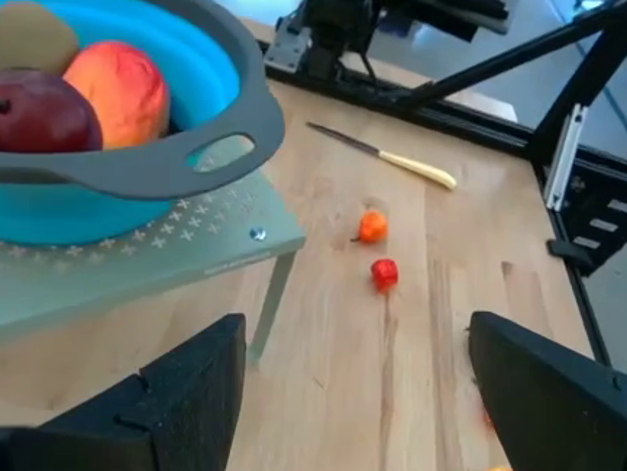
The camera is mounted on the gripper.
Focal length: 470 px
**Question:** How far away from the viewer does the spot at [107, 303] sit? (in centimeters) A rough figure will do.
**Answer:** Estimated at 22 centimeters.

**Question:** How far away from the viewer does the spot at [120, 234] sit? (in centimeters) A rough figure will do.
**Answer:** Estimated at 24 centimeters.

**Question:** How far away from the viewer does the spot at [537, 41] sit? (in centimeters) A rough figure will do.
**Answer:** Estimated at 63 centimeters.

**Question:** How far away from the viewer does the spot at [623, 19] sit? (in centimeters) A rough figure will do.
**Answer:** Estimated at 60 centimeters.

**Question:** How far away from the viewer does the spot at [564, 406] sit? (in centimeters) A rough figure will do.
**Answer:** Estimated at 7 centimeters.

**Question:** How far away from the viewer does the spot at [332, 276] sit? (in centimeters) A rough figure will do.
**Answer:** Estimated at 47 centimeters.

